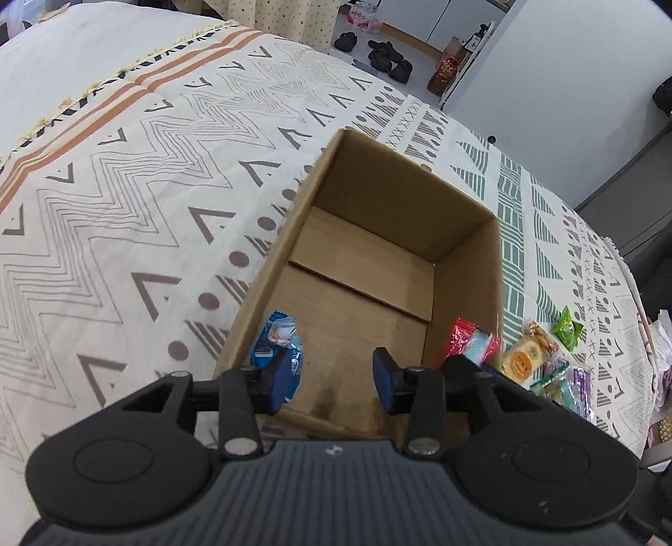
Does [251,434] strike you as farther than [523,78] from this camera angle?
No

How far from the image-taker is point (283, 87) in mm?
413

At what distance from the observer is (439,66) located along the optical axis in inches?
55.71

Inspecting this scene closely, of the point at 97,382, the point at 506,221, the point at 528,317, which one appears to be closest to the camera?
the point at 97,382

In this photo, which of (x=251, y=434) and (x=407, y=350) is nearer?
(x=251, y=434)

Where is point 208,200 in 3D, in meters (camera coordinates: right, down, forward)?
(-0.118, -0.075, 0.274)

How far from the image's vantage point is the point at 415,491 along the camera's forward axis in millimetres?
46

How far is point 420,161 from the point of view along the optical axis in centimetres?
41.9

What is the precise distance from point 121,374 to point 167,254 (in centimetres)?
10.7

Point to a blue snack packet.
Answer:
[277,340]

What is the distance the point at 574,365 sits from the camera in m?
0.331

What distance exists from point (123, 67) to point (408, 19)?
245.4cm

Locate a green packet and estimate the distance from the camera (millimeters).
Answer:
(566, 327), 336 millimeters

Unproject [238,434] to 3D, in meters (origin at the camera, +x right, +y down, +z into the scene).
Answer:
(-0.022, 0.036, 0.064)

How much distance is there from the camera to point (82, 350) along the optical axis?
18.1 centimetres

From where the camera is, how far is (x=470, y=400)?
0.283ft

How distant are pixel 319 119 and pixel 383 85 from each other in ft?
0.700

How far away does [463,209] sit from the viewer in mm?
246

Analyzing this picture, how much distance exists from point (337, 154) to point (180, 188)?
15.7cm

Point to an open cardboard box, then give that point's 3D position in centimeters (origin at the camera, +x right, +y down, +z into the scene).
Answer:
[466,268], at (11.5, -0.9, 25.2)
